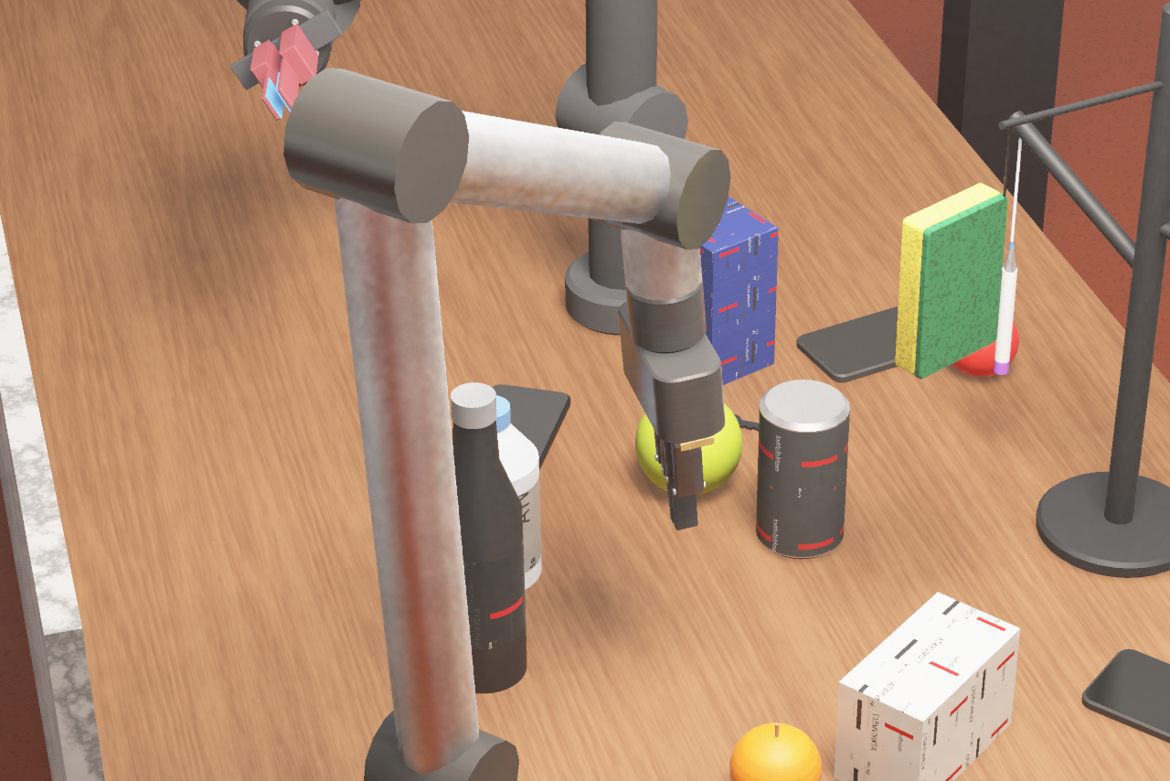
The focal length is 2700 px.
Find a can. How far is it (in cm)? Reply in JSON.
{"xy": [802, 468], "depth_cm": 196.7}
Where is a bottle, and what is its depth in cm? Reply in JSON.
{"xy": [489, 542], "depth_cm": 182.1}
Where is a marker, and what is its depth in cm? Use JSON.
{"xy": [1005, 314], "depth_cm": 204.9}
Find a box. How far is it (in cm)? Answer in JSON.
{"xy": [927, 696], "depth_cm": 175.3}
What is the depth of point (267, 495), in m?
2.094
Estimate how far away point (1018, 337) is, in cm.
220.6
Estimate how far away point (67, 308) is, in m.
2.326
